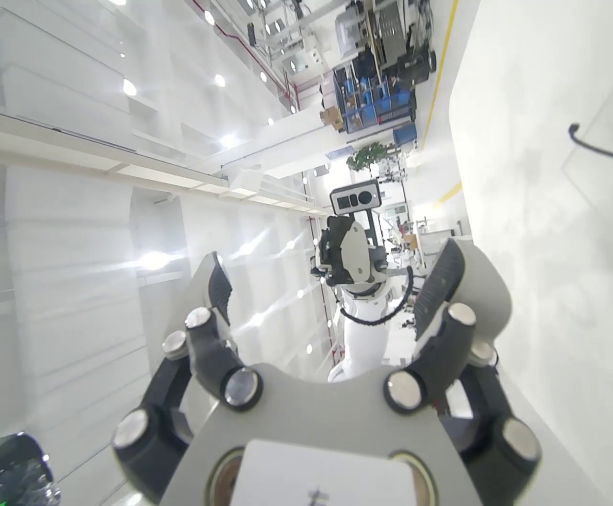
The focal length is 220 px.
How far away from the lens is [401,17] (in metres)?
3.40

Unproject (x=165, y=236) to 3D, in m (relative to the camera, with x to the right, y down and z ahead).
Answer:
(-3.321, 0.000, 4.440)

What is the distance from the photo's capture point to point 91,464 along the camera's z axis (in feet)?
10.37

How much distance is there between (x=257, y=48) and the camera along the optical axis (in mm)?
3410

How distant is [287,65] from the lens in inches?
232.45

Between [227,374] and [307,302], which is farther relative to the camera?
[307,302]

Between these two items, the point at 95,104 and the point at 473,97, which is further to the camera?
the point at 95,104

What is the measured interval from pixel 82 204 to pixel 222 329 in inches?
203.52

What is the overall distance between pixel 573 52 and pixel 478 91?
8.18 inches

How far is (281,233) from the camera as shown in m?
6.67

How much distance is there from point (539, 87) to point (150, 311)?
545.4 cm

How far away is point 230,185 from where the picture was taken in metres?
5.38

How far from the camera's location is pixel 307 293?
6.93 metres

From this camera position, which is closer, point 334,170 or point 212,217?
point 212,217

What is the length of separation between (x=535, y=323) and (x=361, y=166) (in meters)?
6.02

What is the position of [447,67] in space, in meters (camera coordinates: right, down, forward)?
(1.421, -1.963, 2.483)

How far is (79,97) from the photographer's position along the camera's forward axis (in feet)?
10.14

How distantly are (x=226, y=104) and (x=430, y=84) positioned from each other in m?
4.52

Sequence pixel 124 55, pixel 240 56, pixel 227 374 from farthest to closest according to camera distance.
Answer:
pixel 240 56 > pixel 124 55 > pixel 227 374

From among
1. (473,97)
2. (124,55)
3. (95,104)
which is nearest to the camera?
(473,97)

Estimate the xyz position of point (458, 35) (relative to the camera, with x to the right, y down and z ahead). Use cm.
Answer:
(127.2, -192.3, 203.7)

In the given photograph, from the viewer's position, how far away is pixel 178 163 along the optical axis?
4451mm

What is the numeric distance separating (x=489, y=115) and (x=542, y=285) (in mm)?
247
